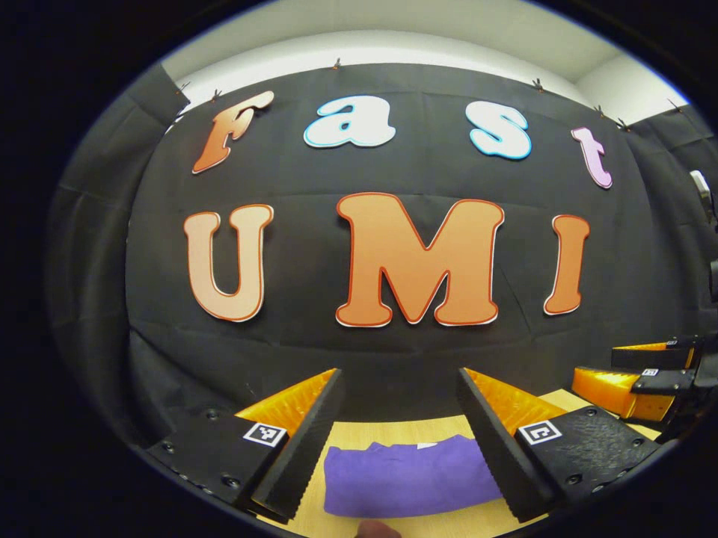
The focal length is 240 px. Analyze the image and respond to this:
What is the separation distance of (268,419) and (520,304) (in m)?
0.56

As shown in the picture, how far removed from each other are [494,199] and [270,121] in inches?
24.94

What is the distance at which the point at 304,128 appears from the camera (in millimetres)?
502

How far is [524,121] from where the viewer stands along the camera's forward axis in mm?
443

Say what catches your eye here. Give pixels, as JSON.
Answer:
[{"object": "purple knit garment", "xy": [411, 477]}]

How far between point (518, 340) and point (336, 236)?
0.51 meters

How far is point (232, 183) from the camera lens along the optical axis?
0.52 m

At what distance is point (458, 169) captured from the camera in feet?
1.49

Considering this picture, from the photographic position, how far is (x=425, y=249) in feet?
1.49

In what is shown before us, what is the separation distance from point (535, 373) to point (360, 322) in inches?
20.04

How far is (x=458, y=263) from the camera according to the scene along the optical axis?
0.45 metres

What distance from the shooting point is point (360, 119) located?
488mm

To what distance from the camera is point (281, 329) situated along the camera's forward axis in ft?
1.63

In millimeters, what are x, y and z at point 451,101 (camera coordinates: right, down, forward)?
(221, -521, 462)

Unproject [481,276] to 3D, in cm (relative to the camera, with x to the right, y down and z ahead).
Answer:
(25.2, 1.6, 44.9)
